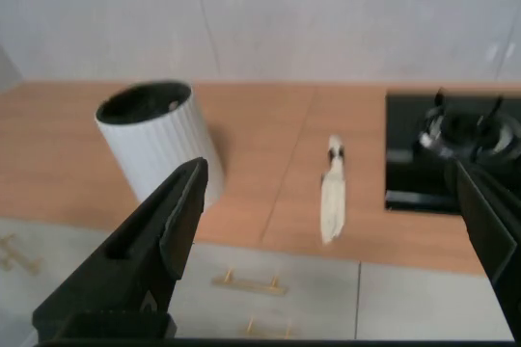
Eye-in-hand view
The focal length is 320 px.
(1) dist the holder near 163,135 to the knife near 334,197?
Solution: About 11.4 inches
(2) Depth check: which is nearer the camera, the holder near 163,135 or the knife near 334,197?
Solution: The holder
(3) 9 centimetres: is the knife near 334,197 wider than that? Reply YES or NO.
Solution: NO
